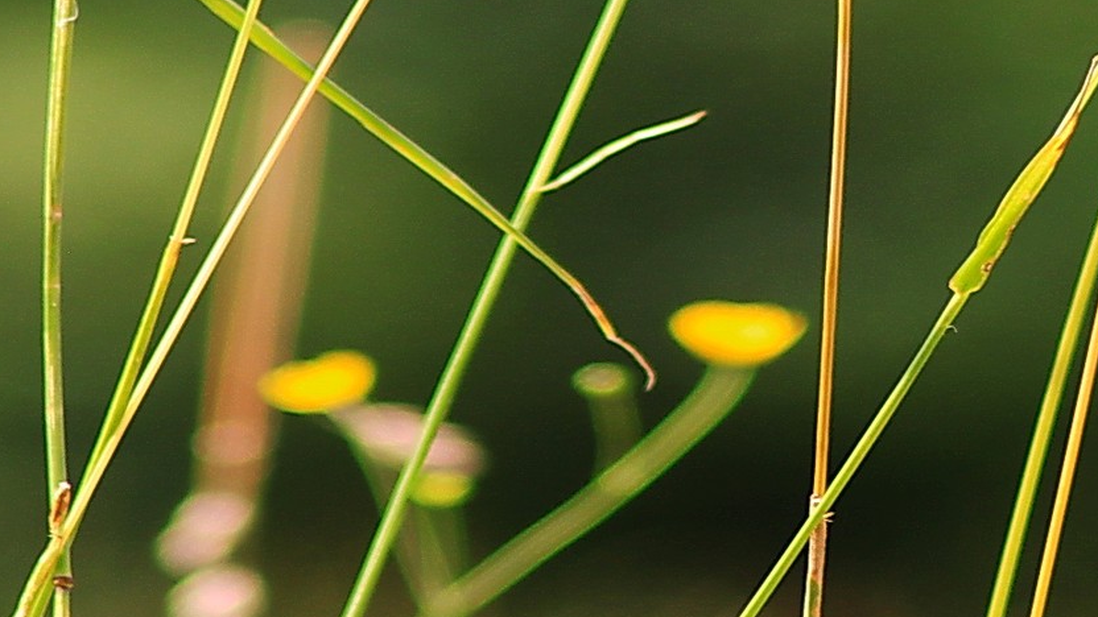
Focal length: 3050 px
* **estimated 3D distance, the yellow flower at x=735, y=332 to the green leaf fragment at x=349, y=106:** 5.1 in
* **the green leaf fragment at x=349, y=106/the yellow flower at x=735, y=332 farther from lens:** The yellow flower
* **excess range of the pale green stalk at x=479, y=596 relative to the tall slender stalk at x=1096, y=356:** 6.1 in
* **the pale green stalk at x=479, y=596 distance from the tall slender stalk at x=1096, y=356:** 7.1 in
